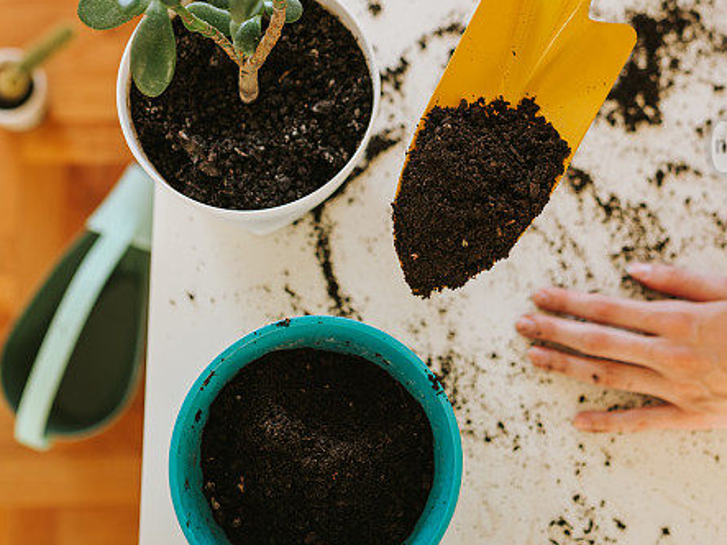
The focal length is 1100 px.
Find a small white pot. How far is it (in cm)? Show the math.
Pixel: (263, 214)
Edges: (122, 128), (378, 105)
Size in pixels = √((378 - 122)² + (128 - 105)²) = 257 px
True size ≈ 13.8 cm
Distance = focal length · true size / size in pixels = 1100 · 13.8 / 257 = 59.1 cm
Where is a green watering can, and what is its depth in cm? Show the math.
Pixel: (84, 325)
Edges: (35, 447), (143, 171)
Size in pixels = √((143 - 35)² + (447 - 171)²) = 296 px
True size ≈ 23.8 cm
Distance = focal length · true size / size in pixels = 1100 · 23.8 / 296 = 88.4 cm
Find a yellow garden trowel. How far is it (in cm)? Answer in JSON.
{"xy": [555, 25], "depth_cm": 62.3}
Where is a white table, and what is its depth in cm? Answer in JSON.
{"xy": [573, 242], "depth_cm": 66.2}
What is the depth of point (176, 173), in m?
0.586
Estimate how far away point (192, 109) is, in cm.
59.4
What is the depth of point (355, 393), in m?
0.581
